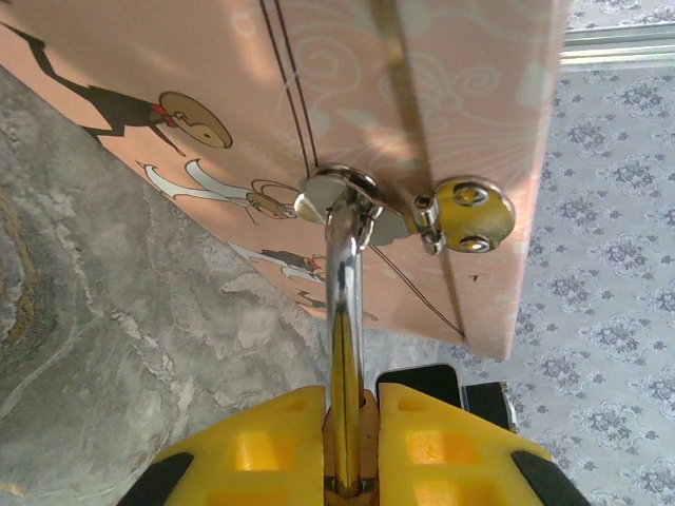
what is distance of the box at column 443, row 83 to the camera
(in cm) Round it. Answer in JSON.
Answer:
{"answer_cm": 5}
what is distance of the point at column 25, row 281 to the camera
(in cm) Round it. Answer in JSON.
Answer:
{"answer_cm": 8}
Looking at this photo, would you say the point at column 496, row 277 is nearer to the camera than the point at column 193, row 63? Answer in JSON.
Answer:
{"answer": false}
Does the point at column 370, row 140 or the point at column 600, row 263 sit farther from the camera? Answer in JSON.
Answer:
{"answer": "point at column 600, row 263"}
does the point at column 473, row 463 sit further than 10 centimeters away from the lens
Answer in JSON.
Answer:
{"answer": false}
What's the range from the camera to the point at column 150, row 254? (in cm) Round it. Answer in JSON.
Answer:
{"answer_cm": 10}
